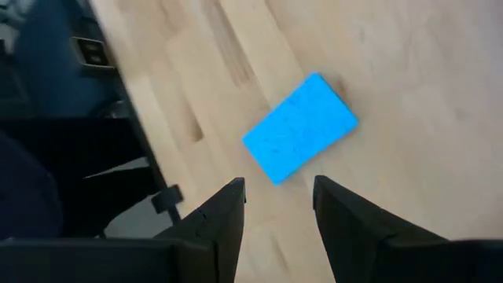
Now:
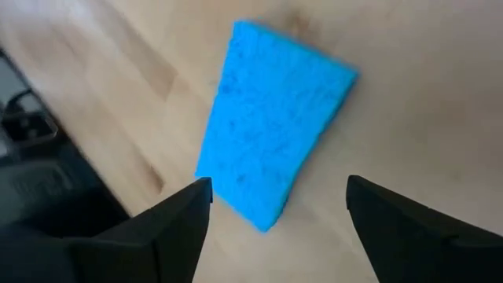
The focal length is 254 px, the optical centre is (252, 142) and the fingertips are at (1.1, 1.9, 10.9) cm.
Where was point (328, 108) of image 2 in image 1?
[338, 134]
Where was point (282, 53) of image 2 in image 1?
[328, 99]
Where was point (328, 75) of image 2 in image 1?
[344, 117]
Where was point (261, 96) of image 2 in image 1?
[308, 115]
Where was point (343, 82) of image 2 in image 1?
[351, 124]
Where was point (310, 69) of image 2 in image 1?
[337, 112]
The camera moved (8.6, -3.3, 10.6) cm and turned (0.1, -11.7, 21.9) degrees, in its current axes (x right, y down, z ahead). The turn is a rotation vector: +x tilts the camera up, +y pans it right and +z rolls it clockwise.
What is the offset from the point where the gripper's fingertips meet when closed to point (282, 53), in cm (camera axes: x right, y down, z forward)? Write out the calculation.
In image 1: (328, 99)
Lens distortion: small
Without the rotation = (328, 99) rotated by (-0.1, 11.7, -21.9) degrees = (364, 59)
Disparity in x = 364 - 282 = 82 px
Pixels from centre = 364 - 252 = 112 px
Depth = (focal length * move right - pixels from centre * move ahead) / disparity = (254 * 8.6 - 112 * 10.6) / 82 = (2184.4 - 1187.2) / 82 = 997.2 / 82 = 12.2 cm
Right of the camera = (x - centre x) * depth / focal length = (282 - 252) * 12.2 / 254 = 1.4 cm
Down from the camera = (y - centre y) * depth / focal length = (53 - 142) * 12.2 / 254 = -4.3 cm
Offset = (right, down, depth) - fingertips = (1.4, -4.3, 12.2) - (1.1, 1.9, 10.9) = (0.3, -6.2, 1.3) cm
Between the fingers? no
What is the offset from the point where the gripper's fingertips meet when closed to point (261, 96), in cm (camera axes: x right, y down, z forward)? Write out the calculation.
In image 1: (308, 115)
Lens distortion: small
Without the rotation = (308, 115) rotated by (-0.1, 11.7, -21.9) degrees = (349, 83)
Disparity in x = 349 - 261 = 88 px
Pixels from centre = 349 - 252 = 97 px
Depth = (focal length * move right - pixels from centre * move ahead) / disparity = (254 * 8.6 - 97 * 10.6) / 88 = (2184.4 - 1028.2) / 88 = 1156.2 / 88 = 13.1 cm
Right of the camera = (x - centre x) * depth / focal length = (261 - 252) * 13.1 / 254 = 0.5 cm
Down from the camera = (y - centre y) * depth / focal length = (96 - 142) * 13.1 / 254 = -2.4 cm
Offset = (right, down, depth) - fingertips = (0.5, -2.4, 13.1) - (1.1, 1.9, 10.9) = (-0.6, -4.3, 2.2) cm
Between the fingers? no
